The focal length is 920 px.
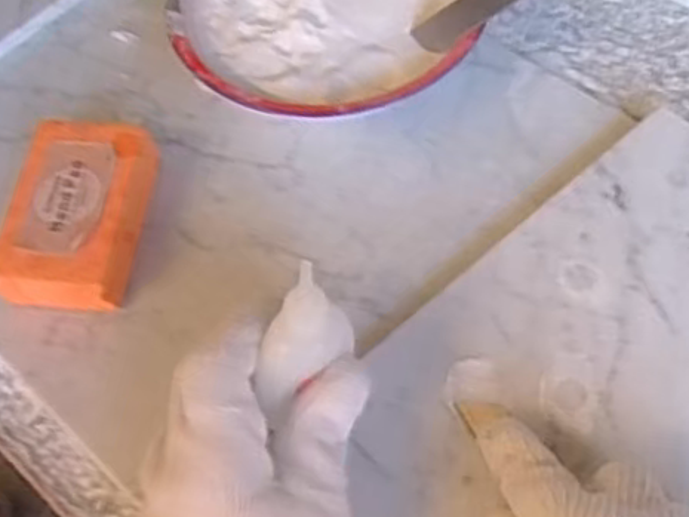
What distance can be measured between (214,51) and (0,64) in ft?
0.47

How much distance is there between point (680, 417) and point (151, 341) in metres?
0.24

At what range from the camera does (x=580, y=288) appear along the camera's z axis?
0.42 m

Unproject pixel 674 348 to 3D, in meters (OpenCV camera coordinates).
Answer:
(0.144, 0.039, 0.404)

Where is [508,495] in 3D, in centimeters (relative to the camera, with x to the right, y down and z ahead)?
(6.6, 9.5, 37.4)

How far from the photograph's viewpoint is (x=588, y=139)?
1.568 ft

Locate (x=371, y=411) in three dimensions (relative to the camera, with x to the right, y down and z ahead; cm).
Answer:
(1.1, 6.5, 39.4)

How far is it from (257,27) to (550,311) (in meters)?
0.22

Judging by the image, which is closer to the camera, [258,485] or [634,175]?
[258,485]

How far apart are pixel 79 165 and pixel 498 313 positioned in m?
0.22

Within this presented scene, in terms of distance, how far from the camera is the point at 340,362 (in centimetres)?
35.7

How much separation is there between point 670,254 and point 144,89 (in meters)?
0.30

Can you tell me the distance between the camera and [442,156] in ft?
1.59

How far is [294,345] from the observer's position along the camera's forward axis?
33.4cm

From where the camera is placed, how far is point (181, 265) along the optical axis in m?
0.46

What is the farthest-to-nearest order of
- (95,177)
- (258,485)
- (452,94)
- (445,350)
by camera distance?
(452,94), (95,177), (445,350), (258,485)

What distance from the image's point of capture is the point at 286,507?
32.0 cm

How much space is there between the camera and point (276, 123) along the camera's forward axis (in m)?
0.50

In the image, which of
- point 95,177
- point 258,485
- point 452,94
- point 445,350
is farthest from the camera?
point 452,94

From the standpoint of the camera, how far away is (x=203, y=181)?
19.10 inches

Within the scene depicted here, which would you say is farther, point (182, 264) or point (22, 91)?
point (22, 91)

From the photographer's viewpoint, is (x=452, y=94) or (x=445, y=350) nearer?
(x=445, y=350)

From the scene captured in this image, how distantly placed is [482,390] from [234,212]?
0.523 feet
